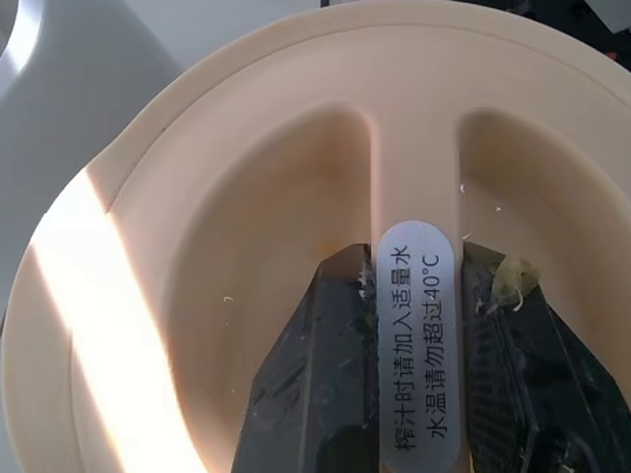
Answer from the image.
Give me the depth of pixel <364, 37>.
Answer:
~10.9 cm
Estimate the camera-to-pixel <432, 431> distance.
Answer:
~8.3 cm
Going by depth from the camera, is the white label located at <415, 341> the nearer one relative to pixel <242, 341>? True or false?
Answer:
True
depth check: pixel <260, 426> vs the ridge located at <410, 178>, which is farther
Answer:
The ridge located at <410, 178>
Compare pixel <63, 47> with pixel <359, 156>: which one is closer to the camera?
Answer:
Pixel <359, 156>
